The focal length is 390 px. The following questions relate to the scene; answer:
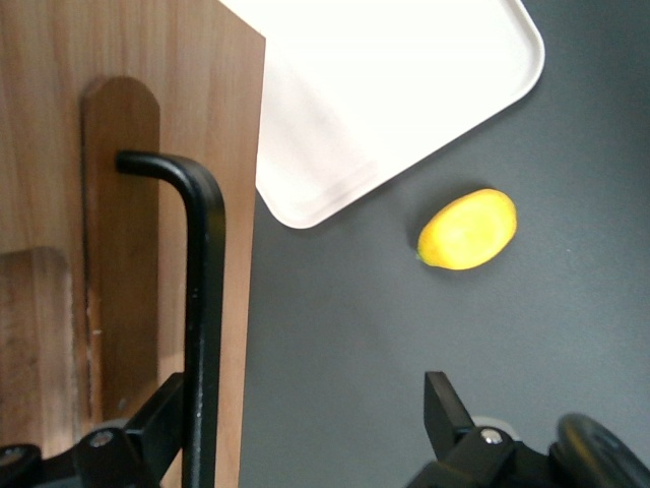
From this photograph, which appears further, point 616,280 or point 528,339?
point 528,339

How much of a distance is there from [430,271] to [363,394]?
0.152m

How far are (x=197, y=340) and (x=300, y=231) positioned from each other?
283 mm

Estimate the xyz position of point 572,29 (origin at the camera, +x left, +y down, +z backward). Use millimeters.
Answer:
(-190, -168, -305)

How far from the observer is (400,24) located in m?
0.333

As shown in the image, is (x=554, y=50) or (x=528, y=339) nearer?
(x=554, y=50)

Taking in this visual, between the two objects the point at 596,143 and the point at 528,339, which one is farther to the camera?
the point at 528,339

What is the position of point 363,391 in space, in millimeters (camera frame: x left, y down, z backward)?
(-35, 156, -412)

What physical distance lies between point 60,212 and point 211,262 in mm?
44

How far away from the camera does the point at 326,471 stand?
44.3 centimetres

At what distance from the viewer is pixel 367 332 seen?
39.8 centimetres

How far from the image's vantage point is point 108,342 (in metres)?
0.130

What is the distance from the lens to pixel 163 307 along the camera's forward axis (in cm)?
15.4

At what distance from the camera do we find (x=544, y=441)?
1.218 ft

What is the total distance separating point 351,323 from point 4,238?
33.1 centimetres

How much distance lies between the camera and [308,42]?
356mm

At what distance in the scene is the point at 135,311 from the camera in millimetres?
140
